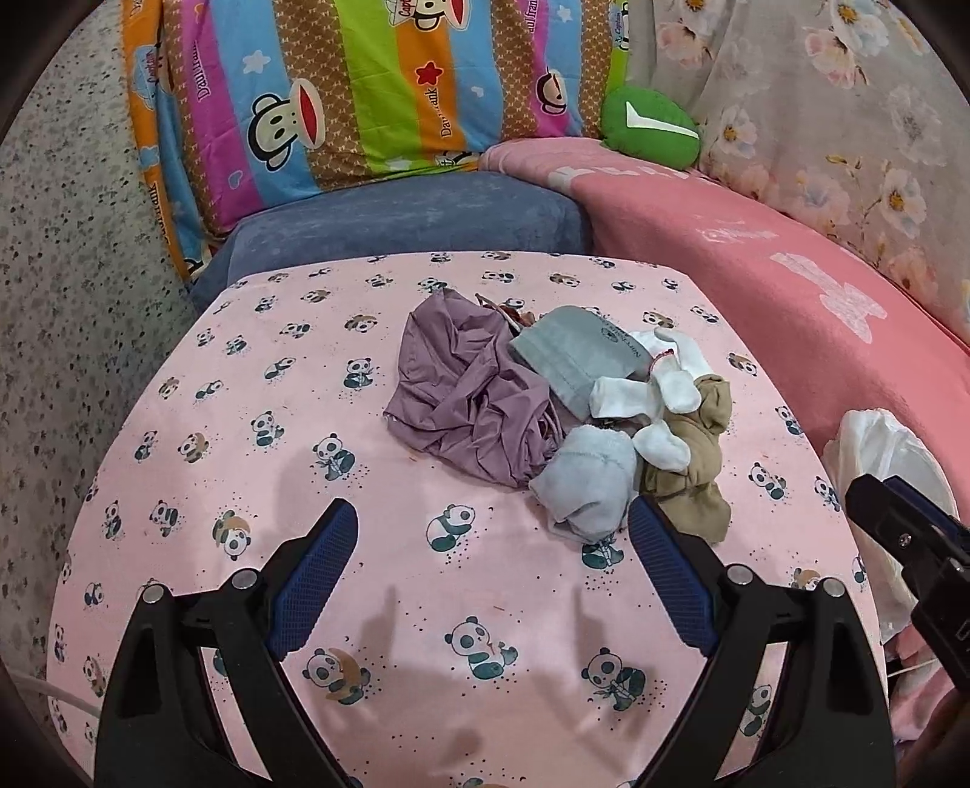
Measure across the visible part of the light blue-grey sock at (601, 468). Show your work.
Actual size ≈ 5.8 cm
Edges: (558, 524), (628, 435)
Apparent size = √((628 − 558)² + (524 − 435)²) = 113 px
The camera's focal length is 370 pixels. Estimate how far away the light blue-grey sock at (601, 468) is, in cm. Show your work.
Depth = focal length × actual size / apparent size = 370 × 5.8 / 113 = 19.0 cm
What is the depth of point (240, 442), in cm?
23.7
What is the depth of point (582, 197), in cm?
67.4
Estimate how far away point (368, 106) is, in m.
0.63
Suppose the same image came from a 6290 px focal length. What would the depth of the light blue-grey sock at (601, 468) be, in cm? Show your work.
Depth = focal length × actual size / apparent size = 6290 × 5.8 / 113 = 322.8 cm
